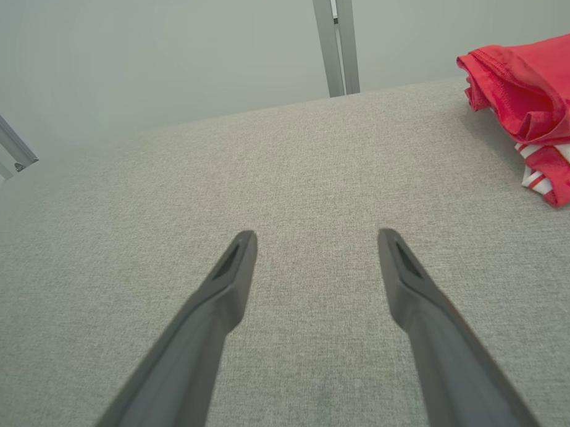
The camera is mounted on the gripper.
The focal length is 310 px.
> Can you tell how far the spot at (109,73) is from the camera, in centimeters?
79.0 cm
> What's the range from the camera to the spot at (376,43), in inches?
25.3 in
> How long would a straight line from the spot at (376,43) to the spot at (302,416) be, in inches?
27.6 in
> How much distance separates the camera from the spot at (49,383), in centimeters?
21.8 cm
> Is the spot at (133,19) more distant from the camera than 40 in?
no
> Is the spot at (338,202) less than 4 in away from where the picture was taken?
no
